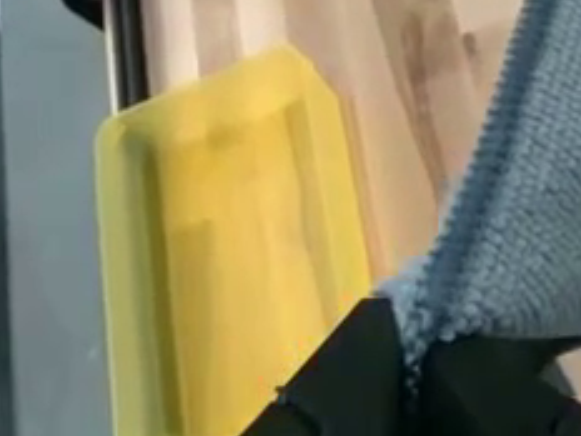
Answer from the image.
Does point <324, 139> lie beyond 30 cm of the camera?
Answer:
Yes
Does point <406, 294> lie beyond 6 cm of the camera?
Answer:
Yes
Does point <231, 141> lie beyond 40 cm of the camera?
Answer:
Yes
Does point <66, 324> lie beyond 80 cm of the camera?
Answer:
Yes
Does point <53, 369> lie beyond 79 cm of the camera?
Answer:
Yes
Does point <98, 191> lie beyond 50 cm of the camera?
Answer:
Yes
